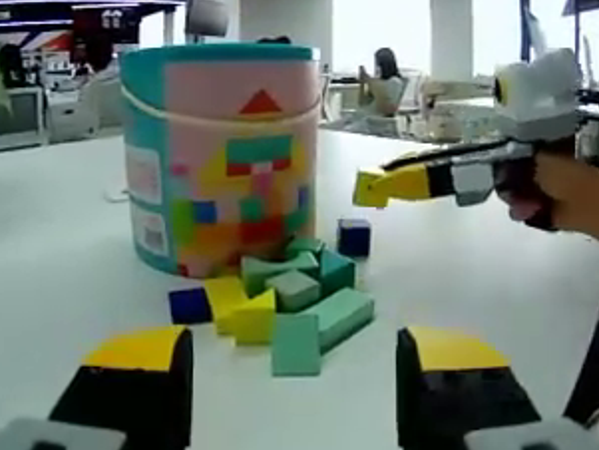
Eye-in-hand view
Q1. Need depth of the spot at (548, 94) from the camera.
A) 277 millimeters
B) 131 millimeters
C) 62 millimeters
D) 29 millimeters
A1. A

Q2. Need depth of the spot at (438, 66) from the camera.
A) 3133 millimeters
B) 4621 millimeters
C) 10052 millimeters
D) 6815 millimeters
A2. B

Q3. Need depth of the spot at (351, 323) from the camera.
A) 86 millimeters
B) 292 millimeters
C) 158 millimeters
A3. B

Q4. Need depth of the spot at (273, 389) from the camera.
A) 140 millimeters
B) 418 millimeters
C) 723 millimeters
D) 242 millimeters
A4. D

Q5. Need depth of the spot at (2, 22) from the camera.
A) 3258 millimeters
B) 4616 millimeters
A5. B

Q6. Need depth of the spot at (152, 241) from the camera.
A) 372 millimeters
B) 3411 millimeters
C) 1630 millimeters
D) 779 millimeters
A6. A

